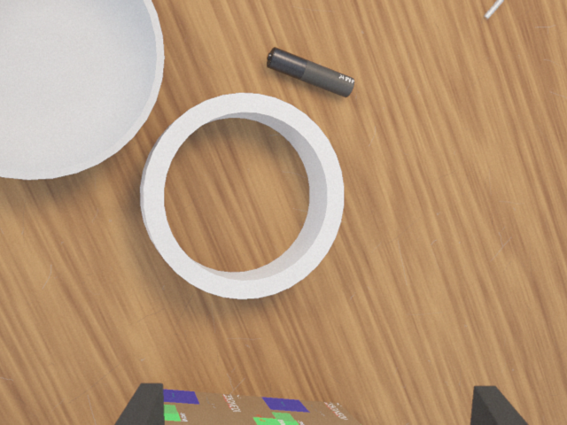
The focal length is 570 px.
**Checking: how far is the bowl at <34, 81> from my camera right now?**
244 millimeters.

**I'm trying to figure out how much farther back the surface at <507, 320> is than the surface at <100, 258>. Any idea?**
It's 71 millimeters deeper.

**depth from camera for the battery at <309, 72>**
Its depth is about 275 millimeters.

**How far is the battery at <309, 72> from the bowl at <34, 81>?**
I'd say 124 millimeters.

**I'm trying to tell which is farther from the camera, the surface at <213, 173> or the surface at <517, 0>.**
The surface at <517, 0> is further away.

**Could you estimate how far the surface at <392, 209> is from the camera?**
Somewhere near 305 millimeters.

